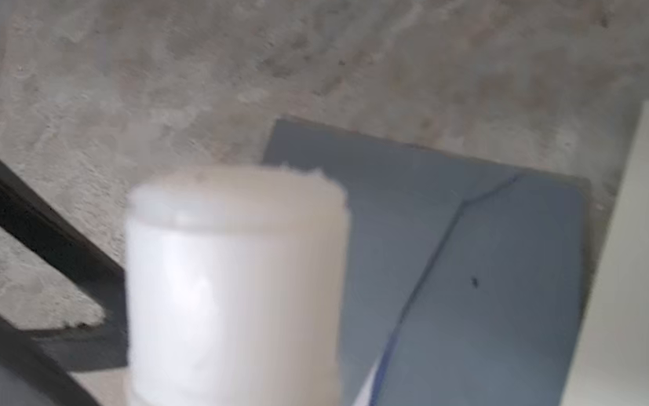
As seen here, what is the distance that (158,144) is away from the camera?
0.989ft

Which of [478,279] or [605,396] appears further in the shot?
[478,279]

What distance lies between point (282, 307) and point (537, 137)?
0.197 meters

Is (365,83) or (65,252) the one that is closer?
(65,252)

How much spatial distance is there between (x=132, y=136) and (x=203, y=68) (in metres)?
0.056

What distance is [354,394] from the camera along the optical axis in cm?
21.8

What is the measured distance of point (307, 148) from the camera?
26.0 cm

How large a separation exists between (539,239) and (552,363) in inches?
1.64

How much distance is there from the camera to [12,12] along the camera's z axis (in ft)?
1.288

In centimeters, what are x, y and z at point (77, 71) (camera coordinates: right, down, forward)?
(-16.2, -8.0, 34.7)

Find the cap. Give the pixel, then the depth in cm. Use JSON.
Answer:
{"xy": [235, 294], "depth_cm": 4.4}

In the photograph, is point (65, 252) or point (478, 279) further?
point (478, 279)

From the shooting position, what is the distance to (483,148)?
23.1 cm

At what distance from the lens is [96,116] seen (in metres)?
0.328

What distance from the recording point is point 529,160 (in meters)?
0.224

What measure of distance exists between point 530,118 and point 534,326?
7.2 cm

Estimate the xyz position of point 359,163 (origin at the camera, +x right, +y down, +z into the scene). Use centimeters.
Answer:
(1.3, -1.3, 24.9)

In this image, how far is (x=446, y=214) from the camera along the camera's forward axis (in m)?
0.228
